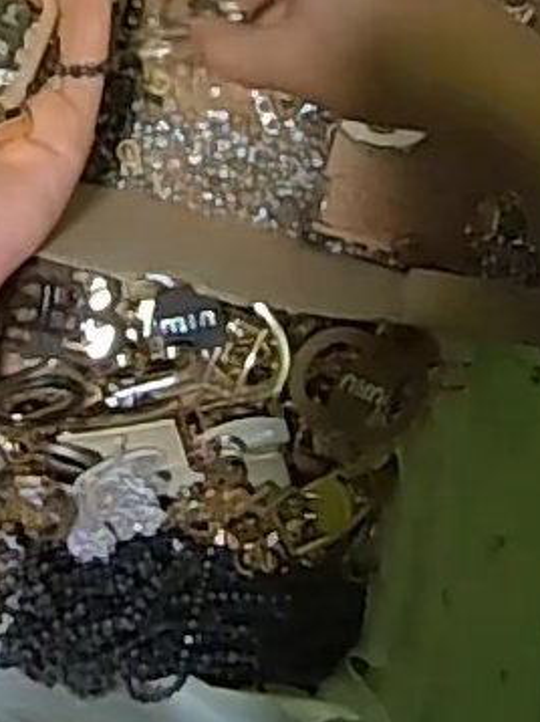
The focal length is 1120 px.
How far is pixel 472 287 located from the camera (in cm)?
38.8

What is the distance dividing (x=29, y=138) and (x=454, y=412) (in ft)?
0.78

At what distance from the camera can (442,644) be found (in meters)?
0.53

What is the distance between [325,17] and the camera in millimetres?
317

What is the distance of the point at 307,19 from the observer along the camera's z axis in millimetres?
319

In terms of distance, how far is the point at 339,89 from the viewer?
0.32 metres

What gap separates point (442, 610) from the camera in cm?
52.5

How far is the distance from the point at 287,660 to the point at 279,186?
204 millimetres

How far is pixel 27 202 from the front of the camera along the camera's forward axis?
0.36 meters

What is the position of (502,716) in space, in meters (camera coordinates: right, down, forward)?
(0.109, 0.165, 0.531)

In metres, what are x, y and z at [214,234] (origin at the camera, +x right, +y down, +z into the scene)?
(-0.023, -0.053, 0.466)

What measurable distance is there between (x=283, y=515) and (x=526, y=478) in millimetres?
116

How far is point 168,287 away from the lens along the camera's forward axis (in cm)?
42.1

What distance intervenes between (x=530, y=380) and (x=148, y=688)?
0.22 metres

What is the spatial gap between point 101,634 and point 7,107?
21.7 centimetres

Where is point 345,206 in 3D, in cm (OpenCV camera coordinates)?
(3.2, -6.5, 47.2)

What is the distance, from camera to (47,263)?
0.41 m
